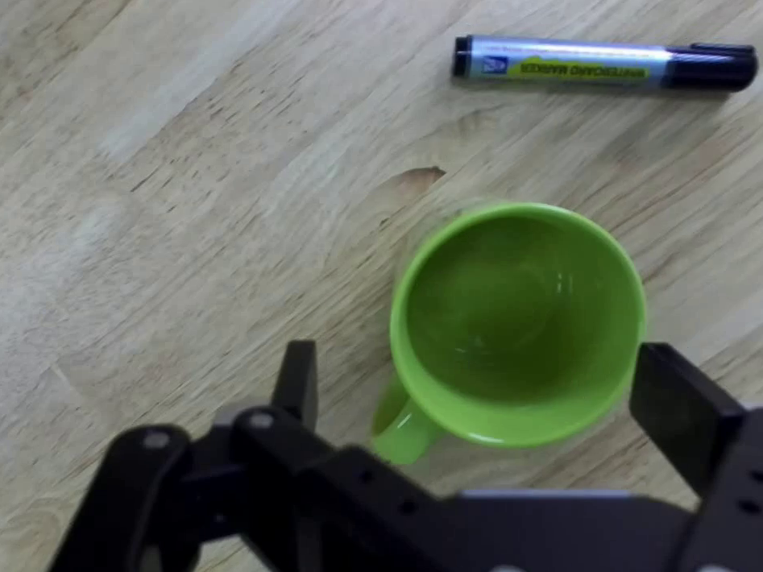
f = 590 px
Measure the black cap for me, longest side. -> approximately 3.7 cm
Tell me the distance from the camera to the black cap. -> approximately 25.0 cm
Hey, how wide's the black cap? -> approximately 1.8 cm
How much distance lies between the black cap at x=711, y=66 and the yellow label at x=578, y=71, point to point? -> approximately 5.5 cm
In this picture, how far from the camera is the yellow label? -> approximately 25.6 cm
